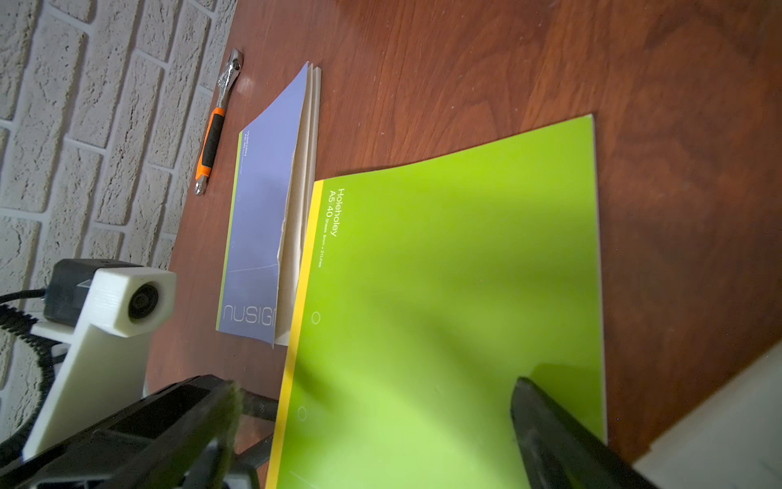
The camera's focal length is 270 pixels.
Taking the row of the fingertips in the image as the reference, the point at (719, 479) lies below it.
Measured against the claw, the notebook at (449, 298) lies right.
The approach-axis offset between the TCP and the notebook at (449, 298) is 4 cm.
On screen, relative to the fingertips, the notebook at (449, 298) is higher.
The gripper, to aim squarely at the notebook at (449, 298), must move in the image up.
